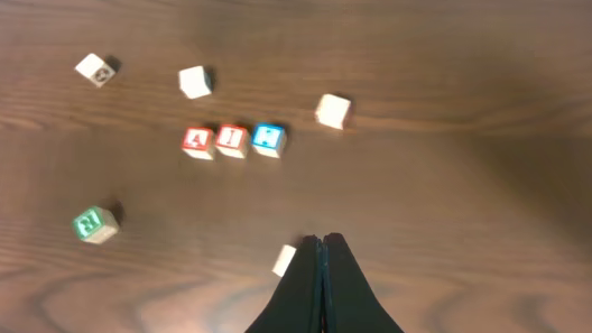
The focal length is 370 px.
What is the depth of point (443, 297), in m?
0.380
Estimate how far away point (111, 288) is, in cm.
41.2
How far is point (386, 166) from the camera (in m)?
0.443
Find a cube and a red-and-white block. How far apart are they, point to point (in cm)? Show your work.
Cube: pixel (94, 224), depth ≈ 41.4 cm
Red-and-white block: pixel (232, 140), depth ≈ 44.0 cm
Offset across the image ≈ 18.1 cm
Depth offset = 44.0 − 41.4 = 2.6 cm
Total distance = √(offset across the image² + depth offset²) = √(18.1² + 2.6²) = 18.3 cm
